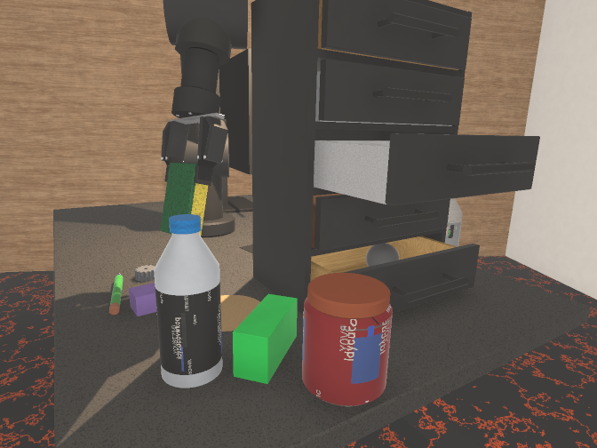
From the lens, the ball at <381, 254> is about 637 mm away.
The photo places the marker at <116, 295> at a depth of 568 mm.
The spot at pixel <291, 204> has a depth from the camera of 540 mm.
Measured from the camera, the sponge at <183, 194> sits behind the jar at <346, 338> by 224 mm.
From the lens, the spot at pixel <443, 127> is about 618 mm away.
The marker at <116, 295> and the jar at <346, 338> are 382 mm apart.
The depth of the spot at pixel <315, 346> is 363 mm.
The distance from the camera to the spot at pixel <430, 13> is 535 mm.
